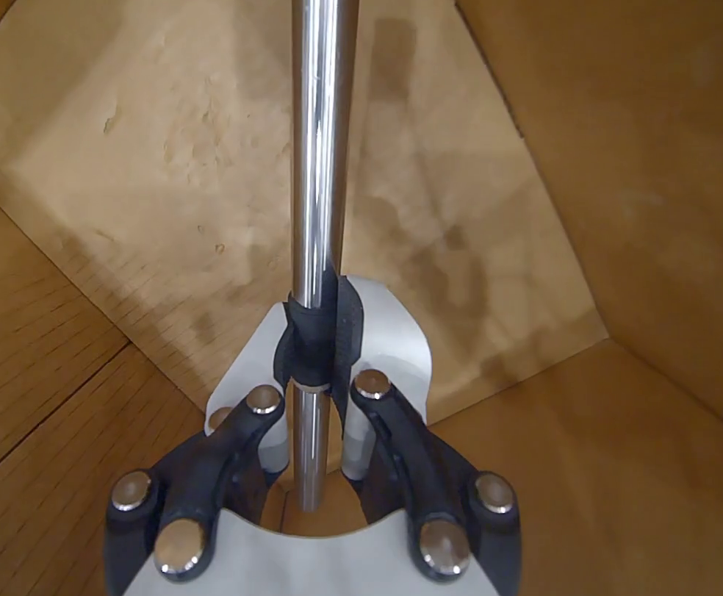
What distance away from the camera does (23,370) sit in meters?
0.135

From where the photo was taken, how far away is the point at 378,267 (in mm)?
187

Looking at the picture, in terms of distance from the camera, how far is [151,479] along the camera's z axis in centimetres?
6.7

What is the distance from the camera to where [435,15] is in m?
0.141

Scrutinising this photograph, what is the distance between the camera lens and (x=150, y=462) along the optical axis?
16.7 cm

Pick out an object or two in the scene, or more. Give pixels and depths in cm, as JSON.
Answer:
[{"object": "shiny metal rod", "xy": [317, 119], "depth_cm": 8.8}]

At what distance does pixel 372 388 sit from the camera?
3.38 inches

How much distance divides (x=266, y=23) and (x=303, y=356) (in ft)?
0.458

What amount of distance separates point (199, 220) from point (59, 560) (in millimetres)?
146

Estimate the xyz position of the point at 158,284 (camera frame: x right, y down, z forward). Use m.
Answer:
(-0.111, -0.005, 0.183)

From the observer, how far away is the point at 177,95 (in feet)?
0.490

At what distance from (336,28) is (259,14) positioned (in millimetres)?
91

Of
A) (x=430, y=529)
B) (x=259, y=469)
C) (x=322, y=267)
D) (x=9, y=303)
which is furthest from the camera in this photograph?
(x=9, y=303)

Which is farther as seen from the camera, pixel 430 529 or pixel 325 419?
pixel 325 419

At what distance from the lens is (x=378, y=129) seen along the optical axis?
0.160 metres

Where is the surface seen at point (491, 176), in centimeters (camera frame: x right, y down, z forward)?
(6.0, -5.6, 17.1)

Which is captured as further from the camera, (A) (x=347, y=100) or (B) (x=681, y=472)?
(B) (x=681, y=472)

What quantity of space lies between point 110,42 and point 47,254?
0.364 feet
